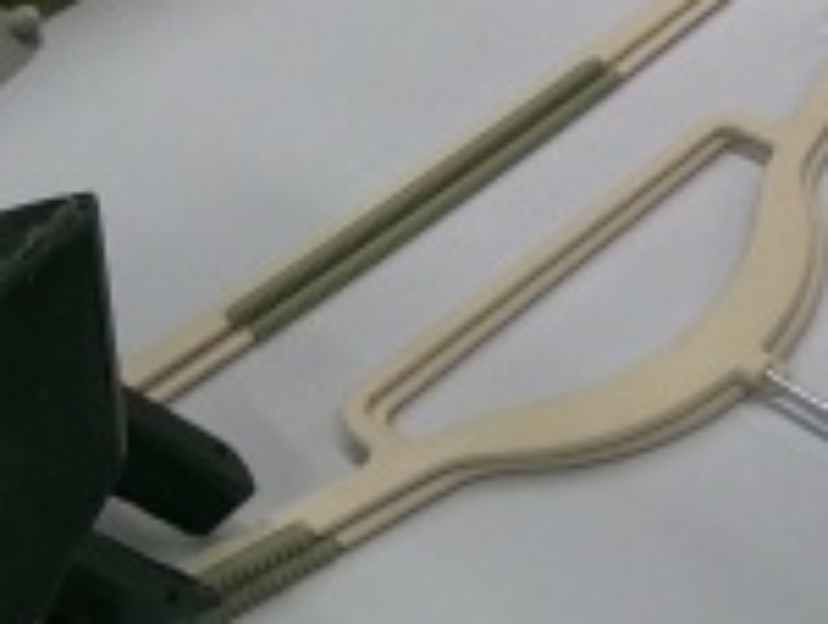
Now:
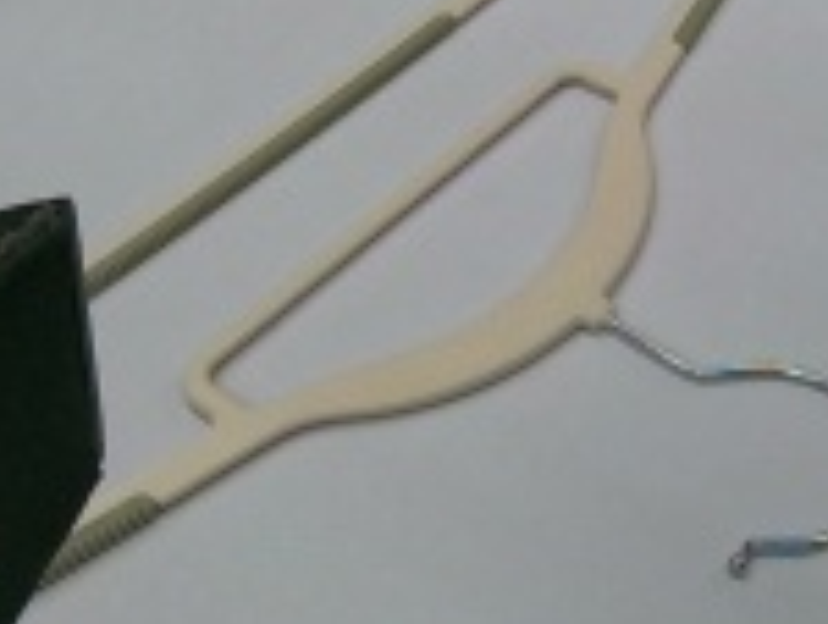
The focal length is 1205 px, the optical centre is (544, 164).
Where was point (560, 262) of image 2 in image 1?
[728, 319]
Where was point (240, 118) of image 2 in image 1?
[406, 164]
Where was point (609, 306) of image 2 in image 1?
[770, 360]
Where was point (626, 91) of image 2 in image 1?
[782, 143]
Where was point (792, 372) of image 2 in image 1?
out of view
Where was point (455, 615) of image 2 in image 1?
out of view
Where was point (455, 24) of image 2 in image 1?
[604, 70]
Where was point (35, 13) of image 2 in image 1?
[209, 55]
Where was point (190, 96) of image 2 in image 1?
[358, 140]
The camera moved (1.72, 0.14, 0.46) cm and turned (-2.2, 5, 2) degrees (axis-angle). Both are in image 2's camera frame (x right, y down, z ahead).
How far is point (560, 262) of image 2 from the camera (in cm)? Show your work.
Same point in image 1: (728, 319)
Lens distortion: small
Without the rotation = (728, 319) rotated by (2.2, -5, -2) degrees = (625, 266)
Disparity in x = 625 − 560 = 65 px
Pixels from centre = 625 − 544 = 81 px
Depth = (focal length × move right − pixels from centre × move ahead) ÷ disparity = (1205 × 1.72 − 81 × 0.46) ÷ 65 = (2072.6 − 37.26) ÷ 65 = 2035.34 ÷ 65 = 31.3 cm
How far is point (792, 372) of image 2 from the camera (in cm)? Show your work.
Same point in image 1: out of view, so can't triangulate
Depth ≈ 27.4 cm
